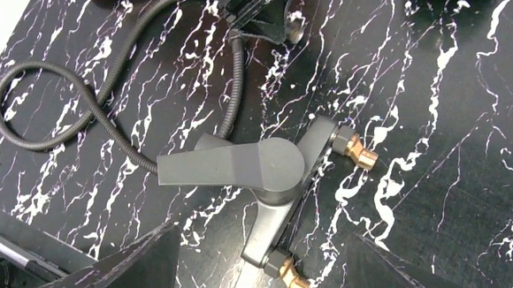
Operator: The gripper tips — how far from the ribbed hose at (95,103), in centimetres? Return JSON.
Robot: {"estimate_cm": 45.0}
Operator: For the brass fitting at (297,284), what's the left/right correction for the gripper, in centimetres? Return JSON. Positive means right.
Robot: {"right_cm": 3.7}
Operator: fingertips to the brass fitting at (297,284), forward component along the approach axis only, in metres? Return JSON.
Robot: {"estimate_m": 0.072}
